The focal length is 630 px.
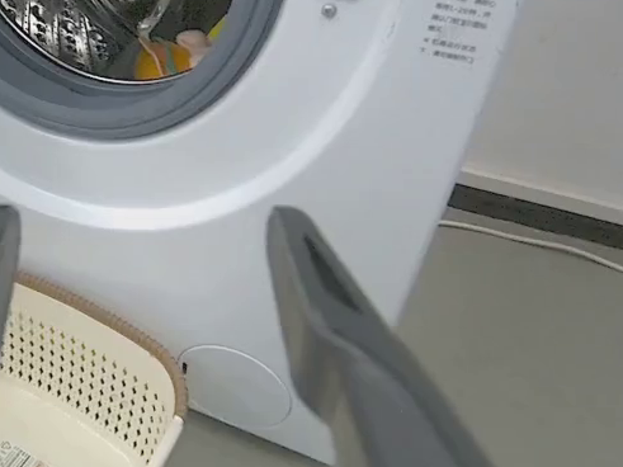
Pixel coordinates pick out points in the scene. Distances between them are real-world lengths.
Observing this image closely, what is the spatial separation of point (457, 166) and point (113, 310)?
0.340 metres

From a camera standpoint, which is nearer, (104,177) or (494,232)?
(104,177)

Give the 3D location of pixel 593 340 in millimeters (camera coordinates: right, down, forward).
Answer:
(340, 132, 915)

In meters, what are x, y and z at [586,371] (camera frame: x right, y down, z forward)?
(0.316, 0.162, 0.870)

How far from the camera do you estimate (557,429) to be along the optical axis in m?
0.793

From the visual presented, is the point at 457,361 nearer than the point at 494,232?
Yes

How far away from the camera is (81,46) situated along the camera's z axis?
2.486 ft

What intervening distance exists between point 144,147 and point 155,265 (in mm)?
111

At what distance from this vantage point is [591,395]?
33.21 inches

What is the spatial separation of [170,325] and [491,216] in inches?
25.46

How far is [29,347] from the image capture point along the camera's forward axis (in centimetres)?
61.6

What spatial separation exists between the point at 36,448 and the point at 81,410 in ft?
0.196

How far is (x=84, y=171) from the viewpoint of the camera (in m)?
0.518

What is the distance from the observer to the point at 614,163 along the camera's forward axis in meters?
0.994

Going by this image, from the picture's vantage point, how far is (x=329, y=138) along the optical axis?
1.433 ft

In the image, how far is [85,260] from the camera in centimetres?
55.8

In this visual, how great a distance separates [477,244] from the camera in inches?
40.53

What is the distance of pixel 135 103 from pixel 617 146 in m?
0.736

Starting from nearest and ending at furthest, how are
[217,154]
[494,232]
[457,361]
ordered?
[217,154]
[457,361]
[494,232]

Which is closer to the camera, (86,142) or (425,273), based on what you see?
(86,142)

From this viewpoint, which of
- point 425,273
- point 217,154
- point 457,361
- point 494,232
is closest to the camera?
point 217,154

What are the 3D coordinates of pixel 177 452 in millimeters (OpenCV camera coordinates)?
(-138, 228, 650)

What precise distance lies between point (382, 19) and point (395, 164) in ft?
0.307
